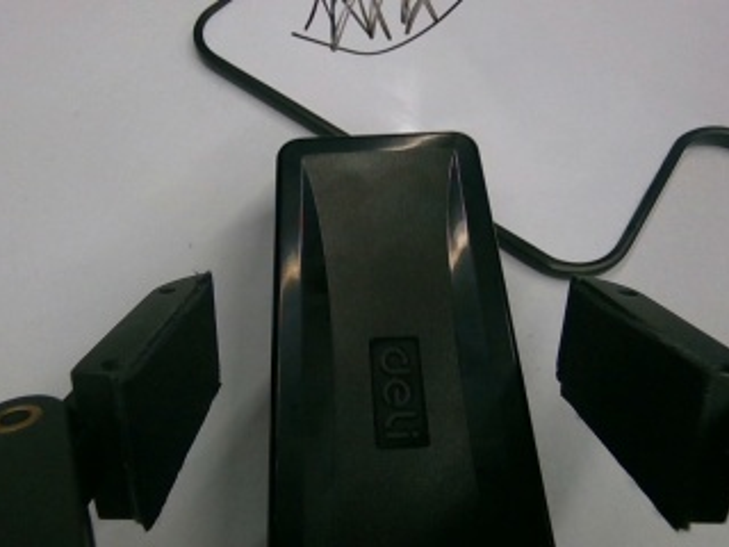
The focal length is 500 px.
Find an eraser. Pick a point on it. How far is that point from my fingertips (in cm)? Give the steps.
Where the fingertips would meet: pixel (388, 306), depth ≈ 11.4 cm
Eraser: pixel (397, 340), depth ≈ 10.0 cm
Forward = object depth - fingertip depth = 10.0 - 11.4 = -1.4 cm
Right of the fingertips ≈ 0.1 cm
Down from the fingertips ≈ 0.6 cm
Total distance = √(forward² + right² + down²) = √((-1.4)² + 0.1² + 0.6²) = 1.5 cm
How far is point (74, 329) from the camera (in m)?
0.132
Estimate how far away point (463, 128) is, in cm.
16.2
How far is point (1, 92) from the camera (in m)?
0.167
